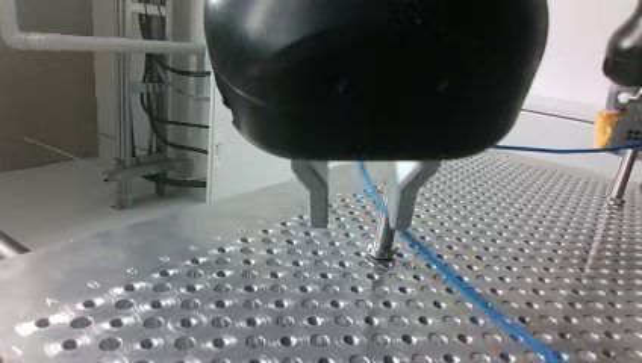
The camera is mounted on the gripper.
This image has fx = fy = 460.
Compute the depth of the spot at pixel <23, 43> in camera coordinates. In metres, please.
about 1.423 m
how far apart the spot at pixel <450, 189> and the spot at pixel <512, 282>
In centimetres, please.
about 18.7 cm
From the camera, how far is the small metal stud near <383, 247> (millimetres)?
about 286 mm
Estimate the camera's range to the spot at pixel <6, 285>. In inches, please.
about 8.2 in
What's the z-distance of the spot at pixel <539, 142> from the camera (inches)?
about 42.3 in
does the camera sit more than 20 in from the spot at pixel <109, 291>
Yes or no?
no
